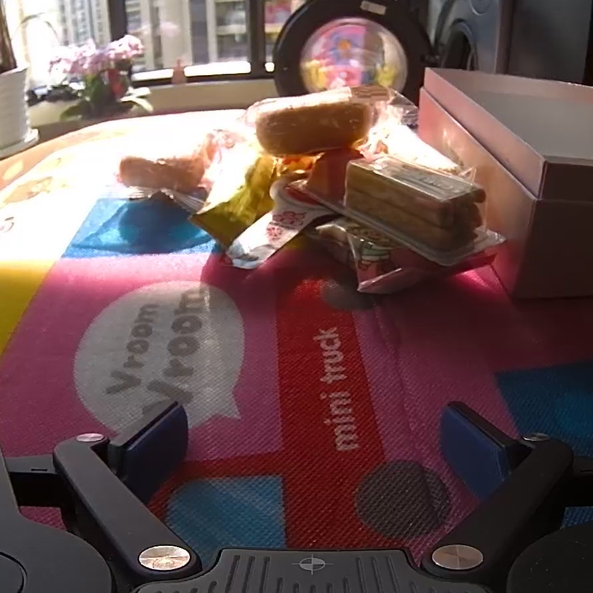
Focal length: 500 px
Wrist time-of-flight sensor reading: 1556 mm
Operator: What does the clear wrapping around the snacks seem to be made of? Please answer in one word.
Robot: Plastic
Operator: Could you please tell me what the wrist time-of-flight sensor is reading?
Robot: 1556 mm
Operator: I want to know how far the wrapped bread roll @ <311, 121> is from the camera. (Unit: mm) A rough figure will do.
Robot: 266 mm
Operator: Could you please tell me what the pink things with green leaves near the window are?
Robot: Flowers
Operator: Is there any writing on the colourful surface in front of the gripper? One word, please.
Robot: Yes
